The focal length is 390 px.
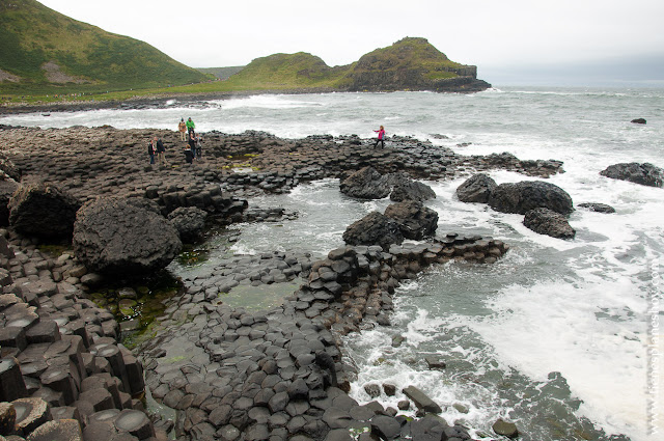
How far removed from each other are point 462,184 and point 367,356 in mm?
14194

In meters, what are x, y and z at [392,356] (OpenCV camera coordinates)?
(1.23, 2.75, 7.89)

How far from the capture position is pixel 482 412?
6.53 meters

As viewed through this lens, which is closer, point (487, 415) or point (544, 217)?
point (487, 415)

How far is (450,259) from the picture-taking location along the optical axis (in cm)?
1236

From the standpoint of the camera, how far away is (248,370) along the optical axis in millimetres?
6844

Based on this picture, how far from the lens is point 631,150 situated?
29.5 meters

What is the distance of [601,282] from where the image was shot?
11.0m

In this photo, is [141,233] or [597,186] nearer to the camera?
[141,233]

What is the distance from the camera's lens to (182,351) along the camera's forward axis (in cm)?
789

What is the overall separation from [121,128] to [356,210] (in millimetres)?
36818

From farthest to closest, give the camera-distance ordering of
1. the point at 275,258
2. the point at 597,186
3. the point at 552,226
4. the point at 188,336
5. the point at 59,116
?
the point at 59,116, the point at 597,186, the point at 552,226, the point at 275,258, the point at 188,336

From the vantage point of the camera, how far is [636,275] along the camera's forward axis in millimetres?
11453

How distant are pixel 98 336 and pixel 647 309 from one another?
12531 millimetres

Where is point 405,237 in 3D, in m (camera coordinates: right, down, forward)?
(2.63, 0.60, 13.99)

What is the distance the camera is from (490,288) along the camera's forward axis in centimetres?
1066

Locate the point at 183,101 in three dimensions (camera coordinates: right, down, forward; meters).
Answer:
(-30.46, -24.41, 79.69)

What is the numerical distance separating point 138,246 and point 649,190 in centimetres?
2368

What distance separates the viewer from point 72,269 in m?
10.8

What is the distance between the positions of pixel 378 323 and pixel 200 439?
15.1 ft

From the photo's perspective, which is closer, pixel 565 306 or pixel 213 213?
pixel 565 306

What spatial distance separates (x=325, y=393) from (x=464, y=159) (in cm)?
2384

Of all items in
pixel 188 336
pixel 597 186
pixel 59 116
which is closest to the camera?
pixel 188 336
